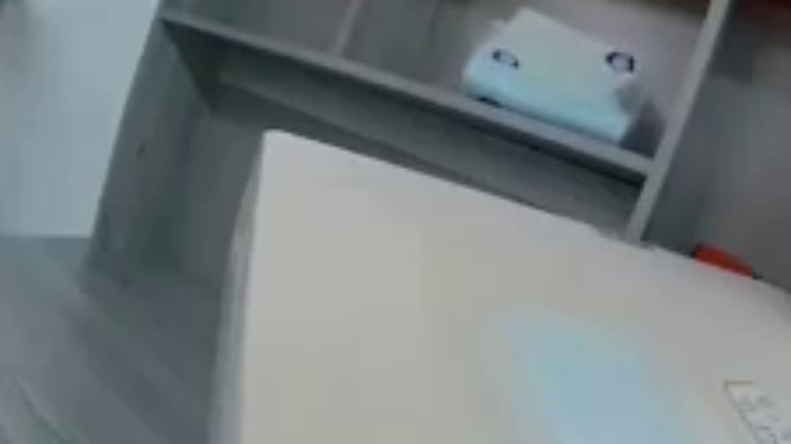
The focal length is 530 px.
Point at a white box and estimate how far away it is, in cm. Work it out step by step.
Pixel: (558, 75)
Endpoints: (482, 45), (640, 110)
Span in the image = sqrt((640 - 482)^2 + (110 - 45)^2) = 171 px
Physical span ≈ 13.5 cm
Depth = focal length * physical span / span in the image = 530 * 13.5 / 171 = 41.8 cm
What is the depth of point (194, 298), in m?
0.640
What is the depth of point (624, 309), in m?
0.154
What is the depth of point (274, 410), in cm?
9.4
